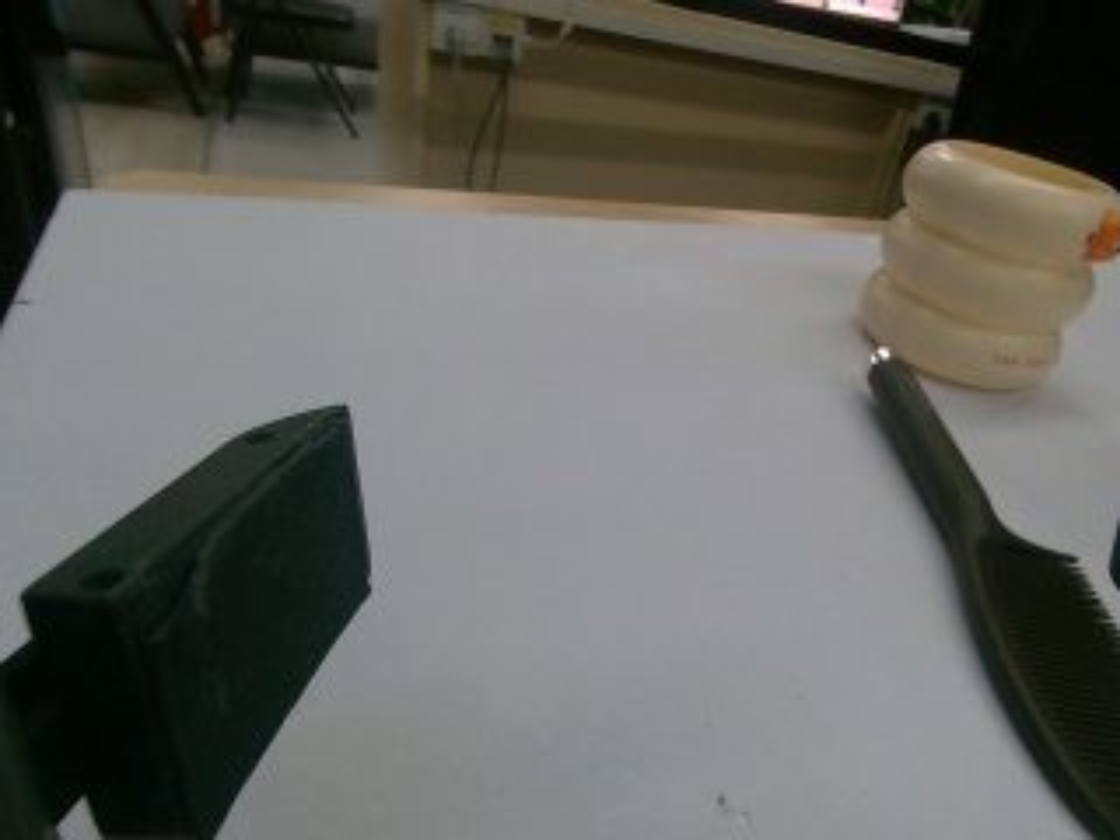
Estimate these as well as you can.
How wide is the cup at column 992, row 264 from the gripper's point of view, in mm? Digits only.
99

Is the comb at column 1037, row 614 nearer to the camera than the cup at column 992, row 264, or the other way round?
comb

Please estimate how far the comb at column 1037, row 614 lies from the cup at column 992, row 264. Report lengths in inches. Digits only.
6.9

